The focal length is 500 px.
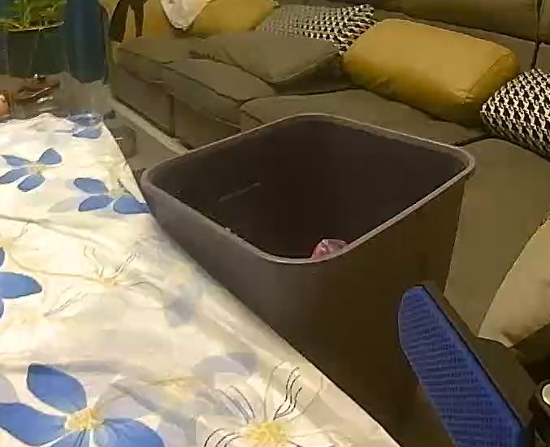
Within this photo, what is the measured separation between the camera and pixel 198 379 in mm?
254

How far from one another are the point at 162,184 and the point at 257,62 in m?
1.601

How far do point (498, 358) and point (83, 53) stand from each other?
11.771ft

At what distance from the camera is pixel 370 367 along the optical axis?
379 mm

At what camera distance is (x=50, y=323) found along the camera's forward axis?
0.917ft

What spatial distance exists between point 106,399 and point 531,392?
0.698ft

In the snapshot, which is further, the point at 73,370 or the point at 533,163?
the point at 533,163

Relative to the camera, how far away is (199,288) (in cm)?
32.1

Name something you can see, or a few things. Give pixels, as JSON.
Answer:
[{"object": "small pink scrap", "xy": [329, 248]}]

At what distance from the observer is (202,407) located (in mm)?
238

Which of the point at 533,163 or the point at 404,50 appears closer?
the point at 533,163

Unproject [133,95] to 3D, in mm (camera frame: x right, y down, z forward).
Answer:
(-762, -691, 2588)

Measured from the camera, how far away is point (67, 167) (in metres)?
0.474

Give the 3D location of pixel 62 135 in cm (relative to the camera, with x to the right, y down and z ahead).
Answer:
(-24.9, -10.1, 54.9)

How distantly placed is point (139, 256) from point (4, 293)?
0.100 meters

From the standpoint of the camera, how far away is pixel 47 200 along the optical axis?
413 millimetres

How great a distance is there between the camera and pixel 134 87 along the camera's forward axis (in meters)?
2.524

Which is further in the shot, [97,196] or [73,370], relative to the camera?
[97,196]
